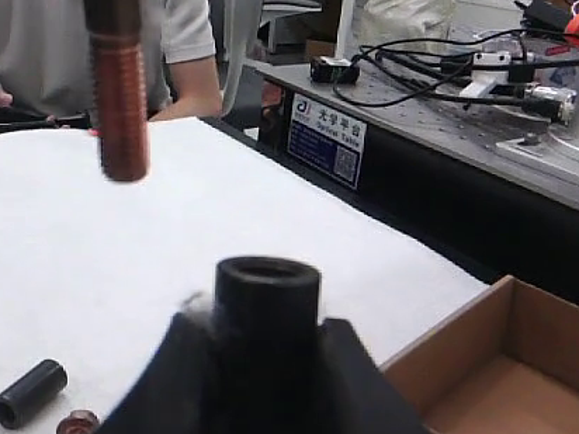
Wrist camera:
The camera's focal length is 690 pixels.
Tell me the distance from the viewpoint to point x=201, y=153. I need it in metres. 0.659
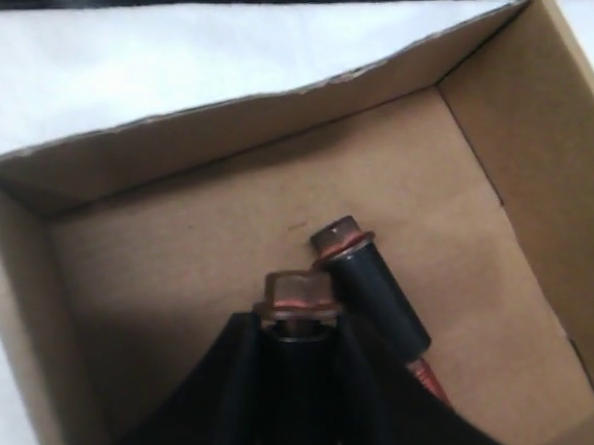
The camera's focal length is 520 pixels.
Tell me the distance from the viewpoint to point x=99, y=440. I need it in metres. 0.127
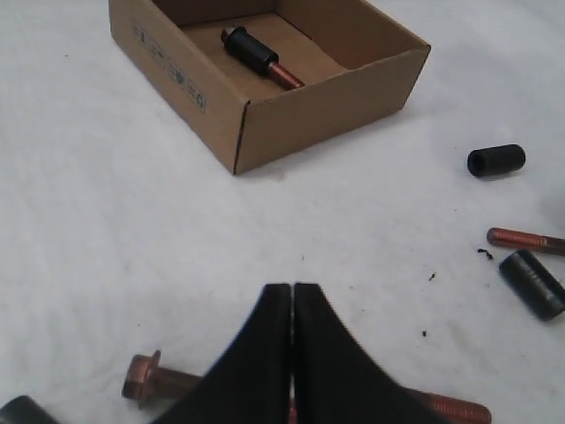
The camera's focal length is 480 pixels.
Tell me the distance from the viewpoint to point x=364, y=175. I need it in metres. 0.284
